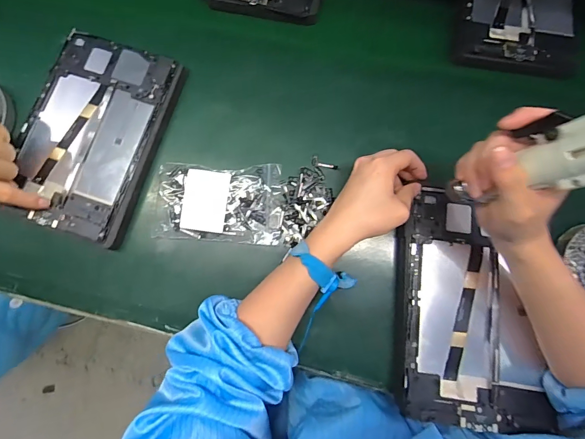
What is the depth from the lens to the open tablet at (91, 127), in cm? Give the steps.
Edge pixels: (126, 46), (54, 228)
True size across the view ≈ 24.3 cm
Size in the image = √((126 - 54)² + (228 - 46)²) = 196 px
Focal length ≈ 360 px
Depth = focal length × true size / size in the image = 360 × 24.3 / 196 = 44.6 cm
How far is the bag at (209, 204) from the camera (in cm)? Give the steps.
Edge pixels: (154, 200), (283, 200)
True size across the view ≈ 15.4 cm
Size in the image = 283 - 154 = 129 px
Depth = focal length × true size / size in the image = 360 × 15.4 / 129 = 43.0 cm
